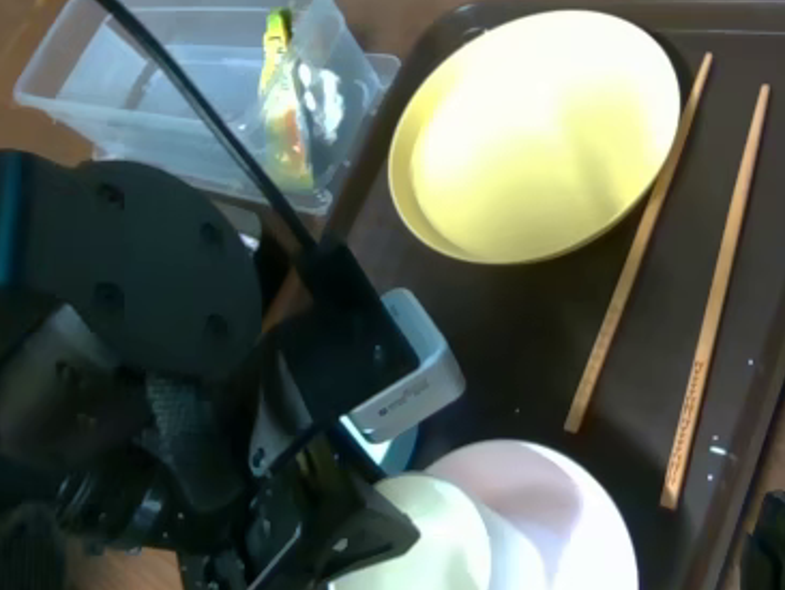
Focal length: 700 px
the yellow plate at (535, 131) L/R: right
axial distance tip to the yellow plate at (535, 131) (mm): 377
